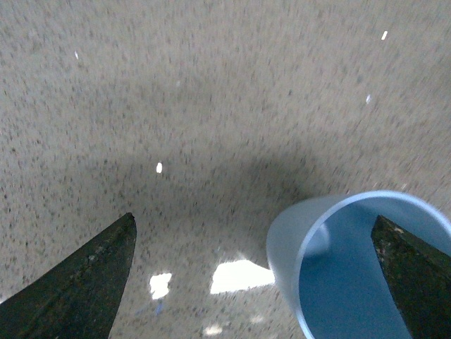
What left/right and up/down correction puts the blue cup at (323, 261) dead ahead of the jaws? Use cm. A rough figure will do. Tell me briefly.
About 7 cm right and 9 cm down.

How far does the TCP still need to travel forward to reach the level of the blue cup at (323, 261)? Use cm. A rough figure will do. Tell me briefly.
7 cm or so.

